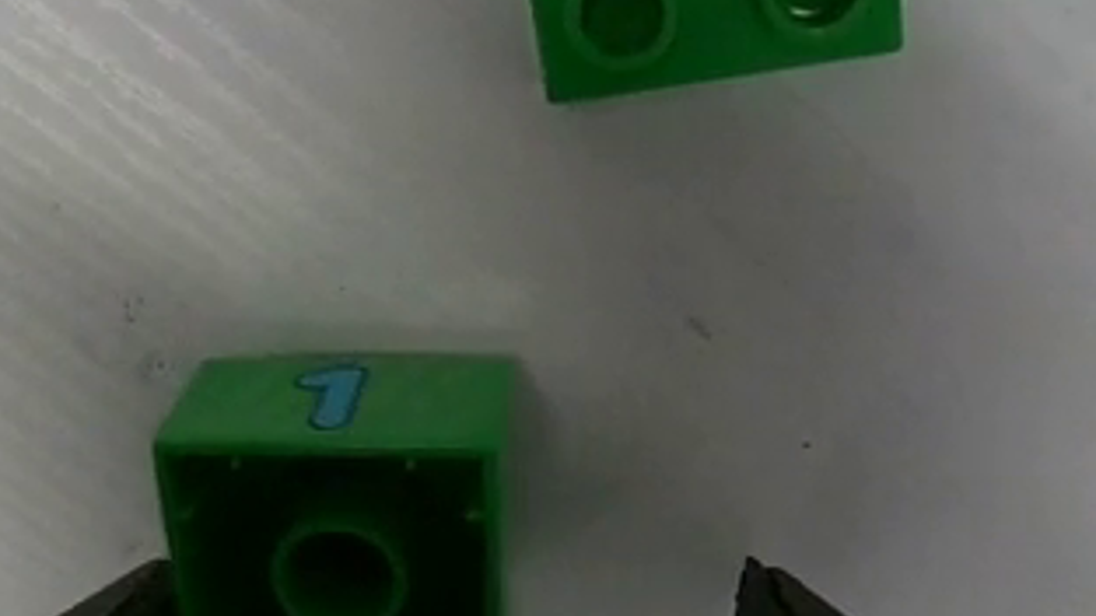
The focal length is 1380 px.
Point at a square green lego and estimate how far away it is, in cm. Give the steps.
Position in the image: (330, 488)
Edges: (169, 537), (502, 537)
Apparent size = 502 - 169 = 333 px
Actual size: about 3.2 cm
Depth = focal length * actual size / apparent size = 1380 * 3.2 / 333 = 13.3 cm
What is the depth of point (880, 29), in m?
0.118
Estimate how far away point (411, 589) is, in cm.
13.5
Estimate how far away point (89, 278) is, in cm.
14.2
